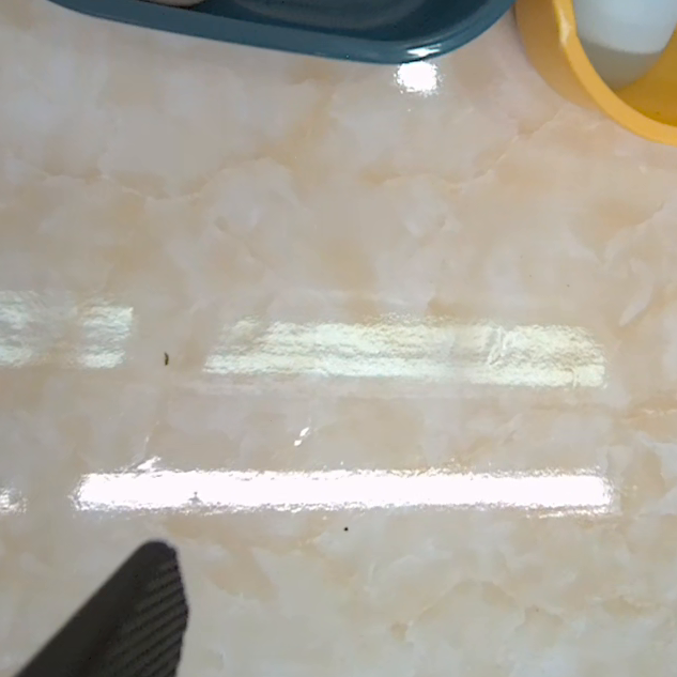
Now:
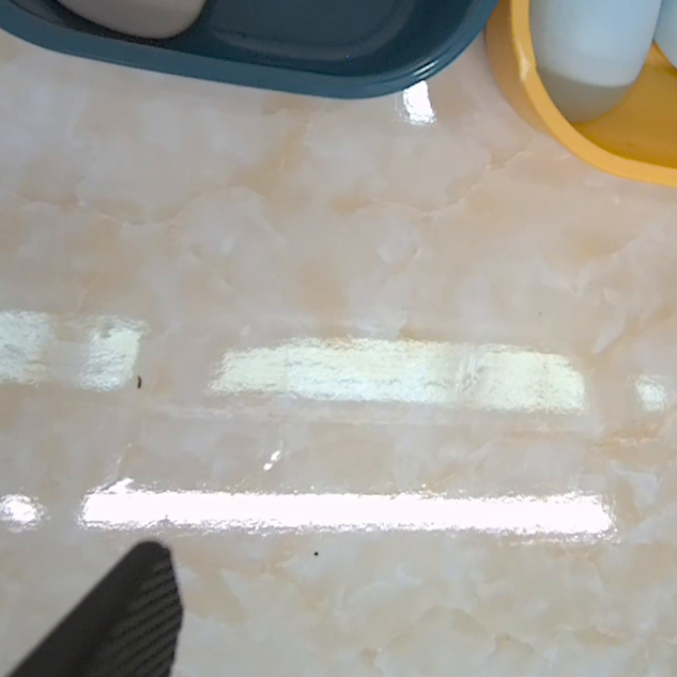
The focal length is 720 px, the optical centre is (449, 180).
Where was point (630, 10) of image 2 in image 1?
out of view
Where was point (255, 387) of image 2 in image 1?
[282, 363]
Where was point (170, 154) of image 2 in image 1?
[194, 126]
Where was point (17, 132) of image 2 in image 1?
[37, 103]
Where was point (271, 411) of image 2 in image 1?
[299, 386]
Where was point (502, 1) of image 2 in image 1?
out of view
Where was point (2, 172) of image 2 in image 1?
[23, 145]
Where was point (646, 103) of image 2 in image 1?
[675, 70]
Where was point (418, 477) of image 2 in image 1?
[447, 451]
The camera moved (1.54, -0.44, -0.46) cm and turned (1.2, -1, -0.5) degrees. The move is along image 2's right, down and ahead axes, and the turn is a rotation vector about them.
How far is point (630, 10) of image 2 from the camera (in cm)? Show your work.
In image 1: out of view, so can't triangulate
Depth by eye ≈ 25.8 cm
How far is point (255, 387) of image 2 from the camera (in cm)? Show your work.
In image 1: (282, 363)
Lens distortion: small, but non-square pixels can throw off triangulation
Depth by eye ≈ 26.9 cm
